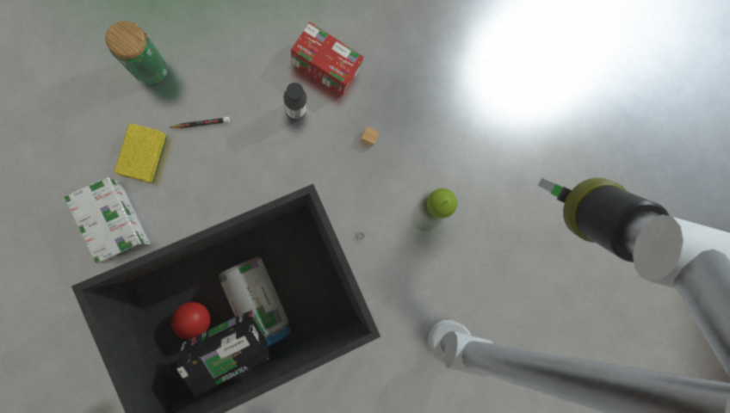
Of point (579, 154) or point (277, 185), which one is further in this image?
point (579, 154)

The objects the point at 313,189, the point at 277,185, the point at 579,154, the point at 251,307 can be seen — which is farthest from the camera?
the point at 579,154

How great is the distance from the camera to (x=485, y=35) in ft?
3.51

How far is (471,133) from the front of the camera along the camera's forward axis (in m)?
1.05

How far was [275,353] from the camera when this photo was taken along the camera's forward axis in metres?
0.95

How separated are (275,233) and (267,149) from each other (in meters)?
0.17

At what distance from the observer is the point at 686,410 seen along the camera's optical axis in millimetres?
373

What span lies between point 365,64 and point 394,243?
37.4cm

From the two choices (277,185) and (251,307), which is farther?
(277,185)

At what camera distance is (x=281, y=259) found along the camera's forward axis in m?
0.97

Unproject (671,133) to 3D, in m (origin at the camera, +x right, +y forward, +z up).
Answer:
(0.681, 1.108, 0.162)

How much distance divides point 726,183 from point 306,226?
93.9 cm

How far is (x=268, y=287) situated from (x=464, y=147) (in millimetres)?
491

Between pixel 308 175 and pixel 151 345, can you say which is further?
pixel 308 175

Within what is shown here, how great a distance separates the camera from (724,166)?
1118 millimetres

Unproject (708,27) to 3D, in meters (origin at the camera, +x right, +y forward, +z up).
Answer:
(0.787, 1.142, 0.410)

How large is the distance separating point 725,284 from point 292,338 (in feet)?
2.42

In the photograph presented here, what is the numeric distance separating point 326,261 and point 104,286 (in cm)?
39.0

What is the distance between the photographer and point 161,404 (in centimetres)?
82.1

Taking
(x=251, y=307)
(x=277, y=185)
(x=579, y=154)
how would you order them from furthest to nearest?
1. (x=579, y=154)
2. (x=277, y=185)
3. (x=251, y=307)

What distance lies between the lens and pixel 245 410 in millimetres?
945

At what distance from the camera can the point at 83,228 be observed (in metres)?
0.87

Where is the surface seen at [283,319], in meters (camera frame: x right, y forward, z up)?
(-0.148, 0.904, -0.206)
